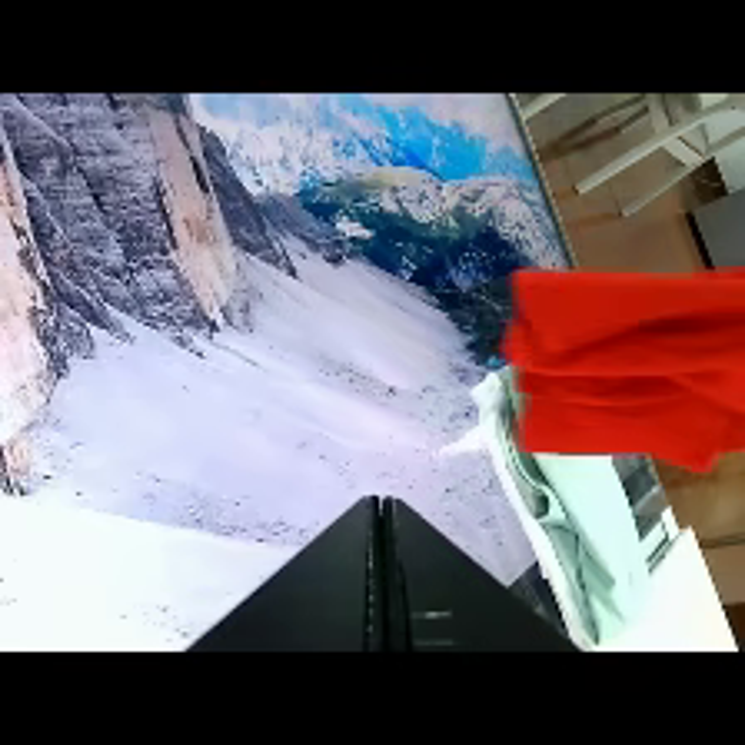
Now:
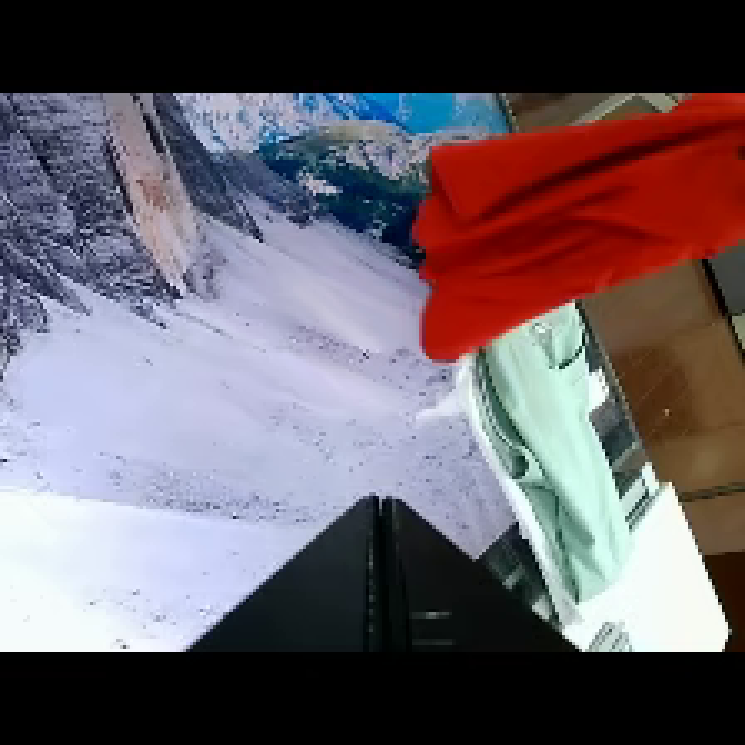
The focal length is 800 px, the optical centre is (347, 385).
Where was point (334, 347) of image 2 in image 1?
[362, 381]
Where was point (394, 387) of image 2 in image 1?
[418, 422]
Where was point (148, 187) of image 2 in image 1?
[192, 225]
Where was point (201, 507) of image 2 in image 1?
[230, 530]
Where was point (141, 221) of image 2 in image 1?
[184, 256]
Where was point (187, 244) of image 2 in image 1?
[227, 279]
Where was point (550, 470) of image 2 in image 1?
[571, 510]
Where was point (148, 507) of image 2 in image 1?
[179, 527]
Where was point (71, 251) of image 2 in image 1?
[118, 282]
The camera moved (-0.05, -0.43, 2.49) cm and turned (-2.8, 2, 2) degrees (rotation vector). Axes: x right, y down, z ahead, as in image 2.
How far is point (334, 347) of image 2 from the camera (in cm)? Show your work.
In image 1: (362, 381)
Lens distortion: small
Corrected for the turn = (362, 381) rotated by (2.8, -2, -2) degrees = (333, 342)
Parallax in y = 342 - 347 = -5 px, too small to triangulate
Estimated depth ≈ 70.8 cm
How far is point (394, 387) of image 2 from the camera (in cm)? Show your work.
In image 1: (418, 422)
Lens distortion: small
Corrected for the turn = (418, 422) rotated by (2.8, -2, -2) degrees = (390, 381)
Parallax in y = 381 - 387 = -6 px, too small to triangulate
Estimated depth ≈ 75.5 cm
